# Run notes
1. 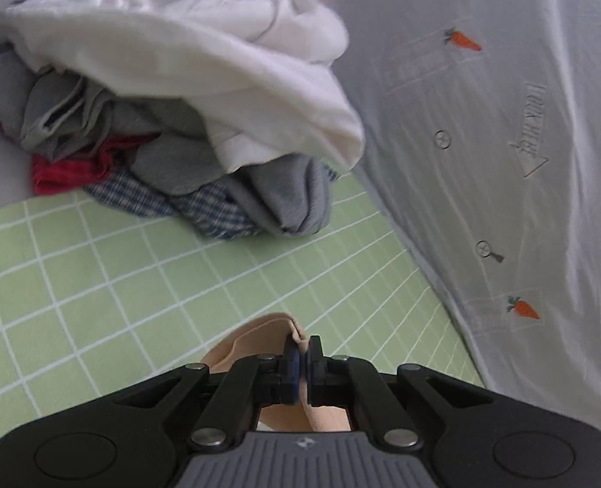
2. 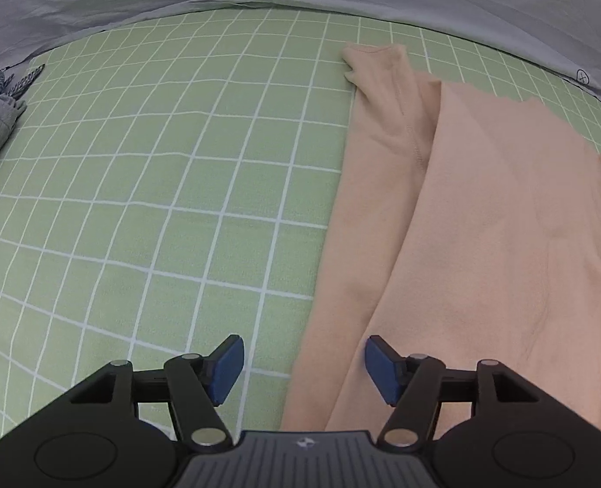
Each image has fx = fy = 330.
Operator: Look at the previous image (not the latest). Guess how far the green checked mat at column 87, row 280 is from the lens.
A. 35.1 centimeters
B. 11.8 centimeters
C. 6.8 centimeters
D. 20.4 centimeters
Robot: D. 20.4 centimeters
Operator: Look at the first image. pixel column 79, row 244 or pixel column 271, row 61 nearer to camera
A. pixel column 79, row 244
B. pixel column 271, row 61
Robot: B. pixel column 271, row 61
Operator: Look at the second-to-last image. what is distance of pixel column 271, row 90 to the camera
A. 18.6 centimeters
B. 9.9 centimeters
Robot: A. 18.6 centimeters
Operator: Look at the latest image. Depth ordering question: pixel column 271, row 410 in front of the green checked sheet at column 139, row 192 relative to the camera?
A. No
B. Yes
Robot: B. Yes
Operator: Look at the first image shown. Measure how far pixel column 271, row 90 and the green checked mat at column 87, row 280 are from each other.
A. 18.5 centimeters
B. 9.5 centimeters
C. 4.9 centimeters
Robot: A. 18.5 centimeters
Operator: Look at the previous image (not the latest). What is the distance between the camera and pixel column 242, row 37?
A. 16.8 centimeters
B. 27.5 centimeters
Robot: A. 16.8 centimeters
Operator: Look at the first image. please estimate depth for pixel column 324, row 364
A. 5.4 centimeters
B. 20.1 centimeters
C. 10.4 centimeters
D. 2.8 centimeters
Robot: C. 10.4 centimeters
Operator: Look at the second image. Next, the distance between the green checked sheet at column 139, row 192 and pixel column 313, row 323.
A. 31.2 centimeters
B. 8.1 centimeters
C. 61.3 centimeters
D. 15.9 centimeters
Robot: D. 15.9 centimeters
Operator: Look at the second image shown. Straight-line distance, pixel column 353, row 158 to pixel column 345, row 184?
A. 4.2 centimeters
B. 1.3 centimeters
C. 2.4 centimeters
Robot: C. 2.4 centimeters
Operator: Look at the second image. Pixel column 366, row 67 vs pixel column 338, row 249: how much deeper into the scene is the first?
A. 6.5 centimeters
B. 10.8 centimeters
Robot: A. 6.5 centimeters
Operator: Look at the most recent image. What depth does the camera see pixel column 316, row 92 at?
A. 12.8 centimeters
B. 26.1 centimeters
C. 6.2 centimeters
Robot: B. 26.1 centimeters
